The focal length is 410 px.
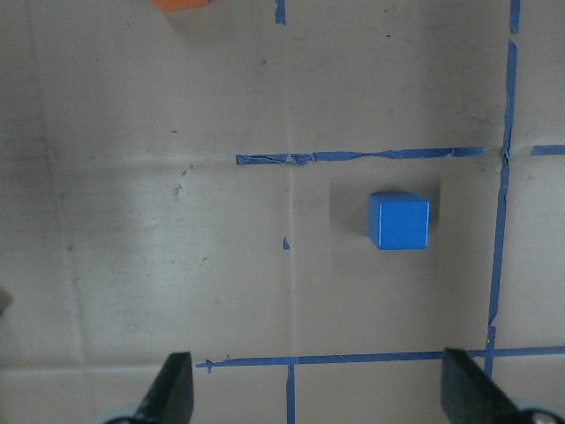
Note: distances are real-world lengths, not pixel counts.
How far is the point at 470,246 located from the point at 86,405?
49.3 centimetres

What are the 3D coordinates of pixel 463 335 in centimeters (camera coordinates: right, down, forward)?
(21.1, 14.5, 48.3)

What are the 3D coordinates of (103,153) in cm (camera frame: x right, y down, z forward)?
(-19.1, -6.2, 43.5)

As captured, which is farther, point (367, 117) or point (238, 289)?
point (238, 289)

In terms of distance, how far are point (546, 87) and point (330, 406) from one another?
1.421ft

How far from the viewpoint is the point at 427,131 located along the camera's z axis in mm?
433

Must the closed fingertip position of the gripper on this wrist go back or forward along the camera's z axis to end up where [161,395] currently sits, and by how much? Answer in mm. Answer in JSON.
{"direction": "back", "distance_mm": 44}

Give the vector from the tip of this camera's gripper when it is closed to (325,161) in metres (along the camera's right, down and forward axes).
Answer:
(0.032, -0.112, 0.279)

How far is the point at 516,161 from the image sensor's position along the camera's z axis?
0.44 metres

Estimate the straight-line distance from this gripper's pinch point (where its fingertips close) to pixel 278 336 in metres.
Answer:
0.33

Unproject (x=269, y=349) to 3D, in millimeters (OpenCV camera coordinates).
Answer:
(-17, 162, 485)

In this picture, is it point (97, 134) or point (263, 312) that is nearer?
point (97, 134)

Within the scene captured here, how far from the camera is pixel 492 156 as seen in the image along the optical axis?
43.9cm

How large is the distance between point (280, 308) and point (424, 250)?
176mm

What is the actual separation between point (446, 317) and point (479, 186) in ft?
0.51

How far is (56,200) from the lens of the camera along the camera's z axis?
44.5 centimetres

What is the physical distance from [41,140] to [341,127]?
316 mm

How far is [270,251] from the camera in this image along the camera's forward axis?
1.507 feet

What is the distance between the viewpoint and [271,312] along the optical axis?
0.47m

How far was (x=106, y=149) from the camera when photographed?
43.4cm

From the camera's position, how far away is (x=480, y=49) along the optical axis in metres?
0.42

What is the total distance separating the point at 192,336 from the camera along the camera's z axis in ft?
1.58

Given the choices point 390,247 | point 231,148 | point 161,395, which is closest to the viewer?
point 161,395

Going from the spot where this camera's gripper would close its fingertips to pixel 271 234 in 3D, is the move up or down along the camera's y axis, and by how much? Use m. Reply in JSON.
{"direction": "up", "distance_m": 0.033}

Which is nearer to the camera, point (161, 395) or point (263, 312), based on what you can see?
point (161, 395)

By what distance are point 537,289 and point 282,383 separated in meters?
0.32

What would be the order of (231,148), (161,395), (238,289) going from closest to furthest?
(161,395) < (231,148) < (238,289)
